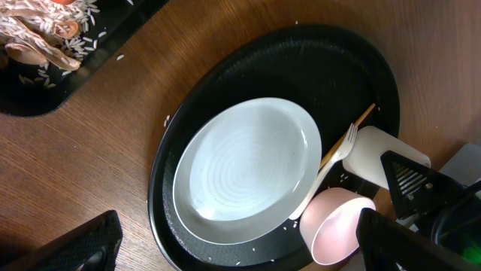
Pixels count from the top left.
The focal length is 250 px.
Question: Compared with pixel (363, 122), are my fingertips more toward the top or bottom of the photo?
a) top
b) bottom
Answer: b

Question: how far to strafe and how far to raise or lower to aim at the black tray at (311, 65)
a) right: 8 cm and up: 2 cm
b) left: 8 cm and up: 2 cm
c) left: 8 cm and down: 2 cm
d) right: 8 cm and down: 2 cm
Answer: a

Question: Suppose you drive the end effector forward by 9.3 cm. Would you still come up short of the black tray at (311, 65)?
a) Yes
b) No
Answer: a

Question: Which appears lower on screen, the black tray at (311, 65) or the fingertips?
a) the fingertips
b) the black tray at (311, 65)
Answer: a

